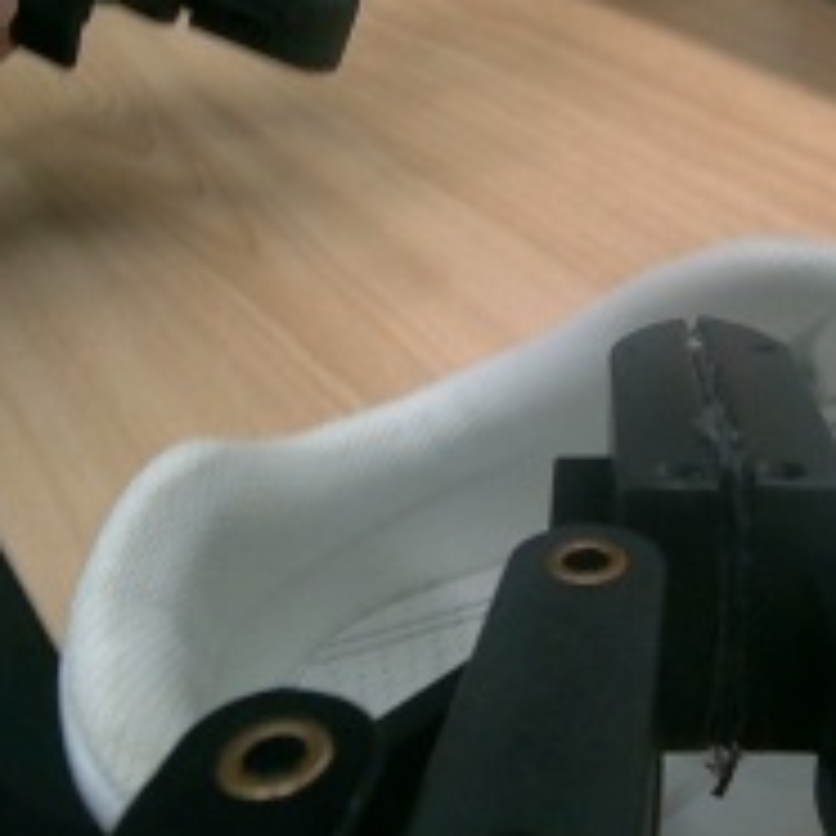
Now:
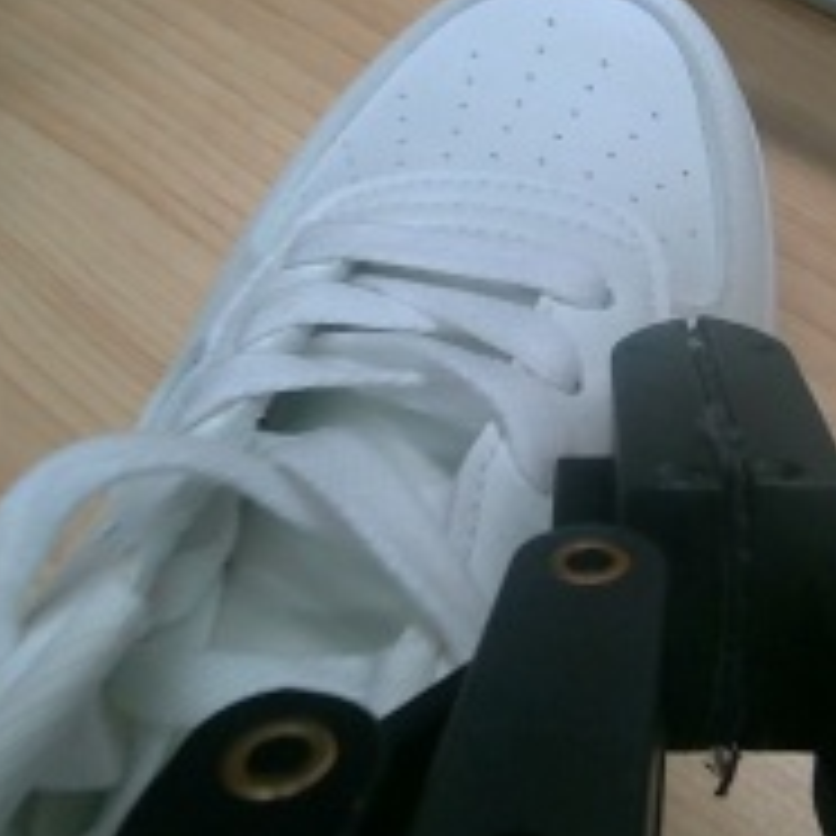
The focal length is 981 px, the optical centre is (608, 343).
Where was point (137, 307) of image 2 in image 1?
[532, 323]
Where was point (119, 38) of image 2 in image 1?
[509, 124]
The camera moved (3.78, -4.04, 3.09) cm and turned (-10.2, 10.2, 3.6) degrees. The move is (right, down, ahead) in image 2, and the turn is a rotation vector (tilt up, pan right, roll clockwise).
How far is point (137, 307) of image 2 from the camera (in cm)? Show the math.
In image 1: (532, 323)
Lens distortion: small
Corrected for the turn = (532, 323) rotated by (10.2, -10.2, -3.6) degrees = (341, 153)
Shift in x = 341 − 137 = 204 px
Pixels from centre = 341 − 608 = -267 px
Depth = (focal length × move right − pixels from centre × move ahead) ÷ shift = (981 × 3.78 − (-267) × 3.09) ÷ 204 = (3708.18 − (-825.03)) ÷ 204 = 4533.21 ÷ 204 = 22.2 cm
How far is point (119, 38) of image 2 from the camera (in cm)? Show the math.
In image 1: (509, 124)
Lens distortion: small
Corrected for the turn = (509, 124) rotated by (10.2, -10.2, -3.6) degrees = (294, -68)
Shift in x = 294 − 119 = 175 px
Pixels from centre = 294 − 608 = -314 px
Depth = (focal length × move right − pixels from centre × move ahead) ÷ shift = (981 × 3.78 − (-314) × 3.09) ÷ 175 = (3708.18 − (-970.26)) ÷ 175 = 4678.44 ÷ 175 = 26.7 cm
